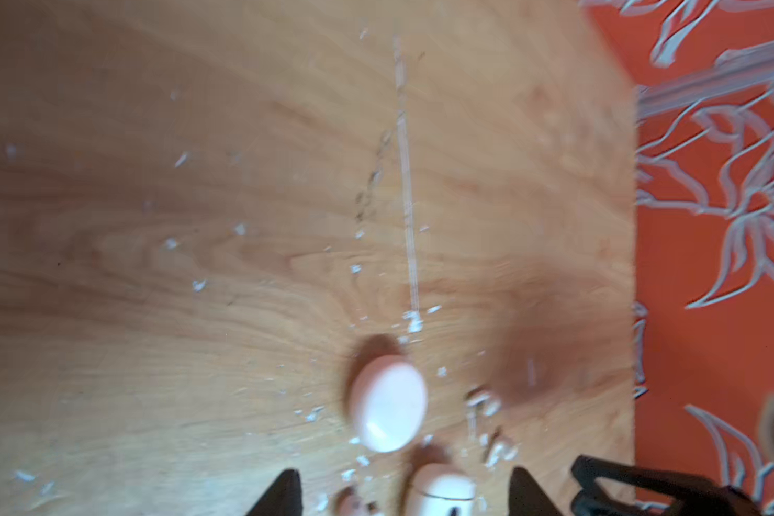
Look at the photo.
[INFO] the pale pink charging case @ <388, 410> z-depth: 194 mm
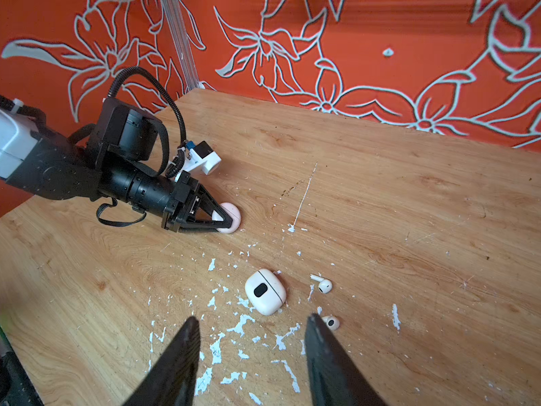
[INFO] the white earbud @ <325, 285> z-depth: 307 mm
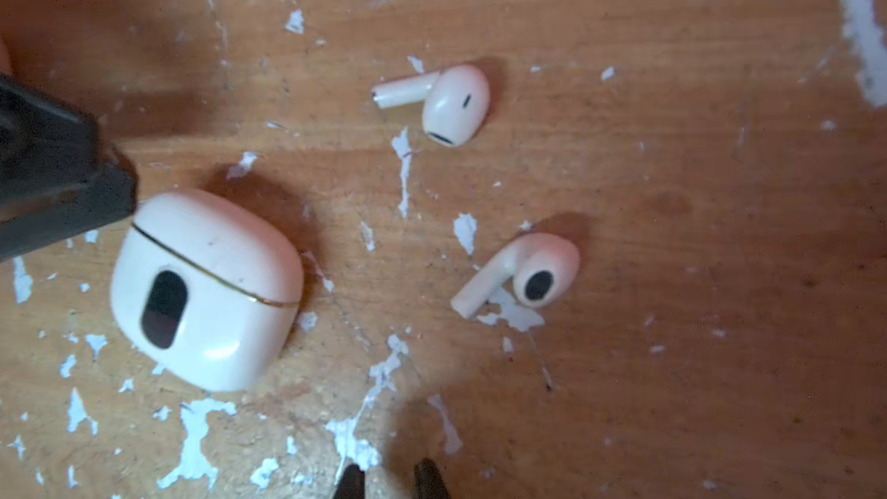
[INFO] the white earbud @ <540, 258> z-depth: 85 mm
